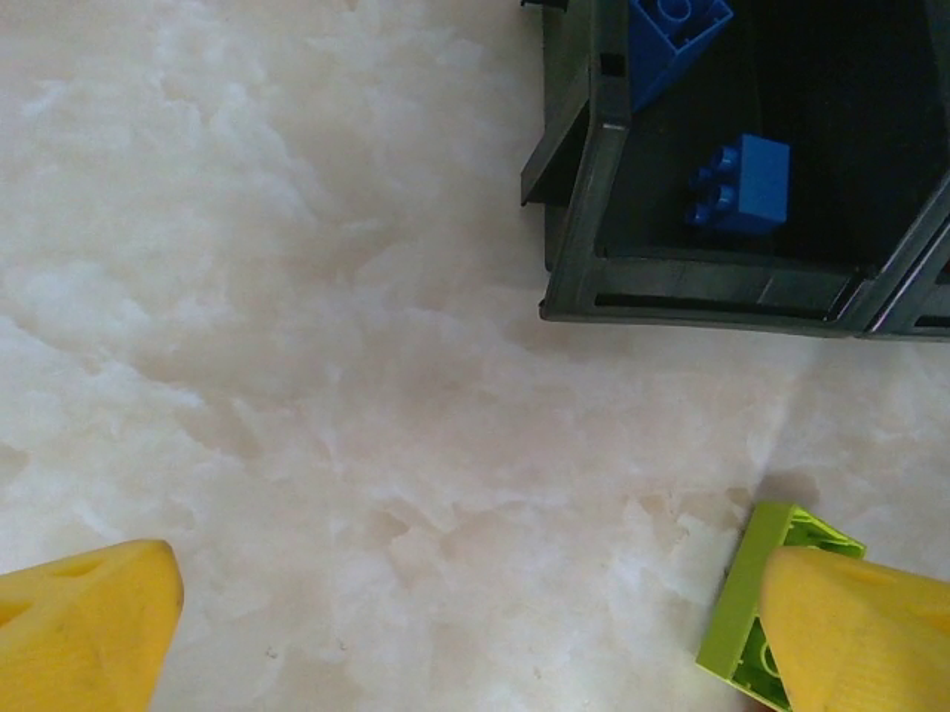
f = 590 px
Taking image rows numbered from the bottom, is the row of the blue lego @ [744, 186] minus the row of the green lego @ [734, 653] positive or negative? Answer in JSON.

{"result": "positive"}

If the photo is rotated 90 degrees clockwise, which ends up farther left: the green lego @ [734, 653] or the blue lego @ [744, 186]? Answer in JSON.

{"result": "the green lego"}

